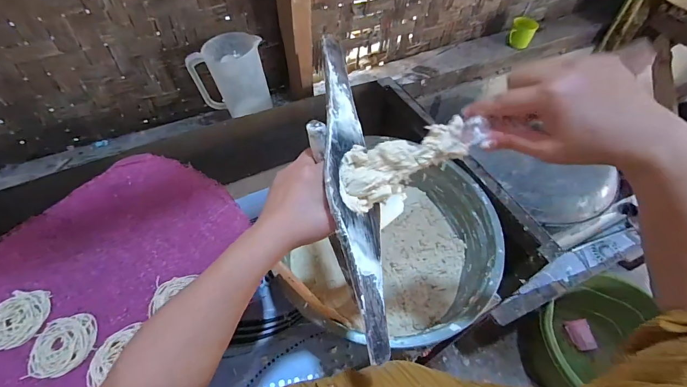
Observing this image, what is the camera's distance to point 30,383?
0.411m

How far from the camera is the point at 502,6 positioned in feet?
3.661

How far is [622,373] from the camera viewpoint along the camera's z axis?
11.14 inches

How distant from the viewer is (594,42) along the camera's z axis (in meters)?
1.320

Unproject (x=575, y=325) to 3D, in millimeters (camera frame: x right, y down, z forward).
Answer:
(907, 516, 1312)

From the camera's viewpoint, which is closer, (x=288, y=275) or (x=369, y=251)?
(x=369, y=251)

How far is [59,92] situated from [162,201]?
1.136 ft

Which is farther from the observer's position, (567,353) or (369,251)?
(567,353)

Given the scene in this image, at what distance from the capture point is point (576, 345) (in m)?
1.293

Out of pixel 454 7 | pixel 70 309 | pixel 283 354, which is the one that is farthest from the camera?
pixel 454 7

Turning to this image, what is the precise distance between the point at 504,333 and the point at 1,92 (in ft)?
5.323

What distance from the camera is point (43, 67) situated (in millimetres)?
634

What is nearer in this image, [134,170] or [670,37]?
[134,170]

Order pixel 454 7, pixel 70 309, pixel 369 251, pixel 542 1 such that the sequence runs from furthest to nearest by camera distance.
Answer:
pixel 542 1
pixel 454 7
pixel 70 309
pixel 369 251

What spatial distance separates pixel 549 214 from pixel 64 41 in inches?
41.40

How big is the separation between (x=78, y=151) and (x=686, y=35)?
1.882 metres

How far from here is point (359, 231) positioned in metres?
0.298

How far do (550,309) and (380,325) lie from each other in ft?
3.639

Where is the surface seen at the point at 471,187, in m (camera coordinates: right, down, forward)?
(0.252, -0.012, 0.666)

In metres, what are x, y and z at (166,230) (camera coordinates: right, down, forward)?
(-0.278, 0.059, 0.545)

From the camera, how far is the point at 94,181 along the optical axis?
57.7 centimetres

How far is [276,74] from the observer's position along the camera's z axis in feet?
2.854

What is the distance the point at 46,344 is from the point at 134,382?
262mm
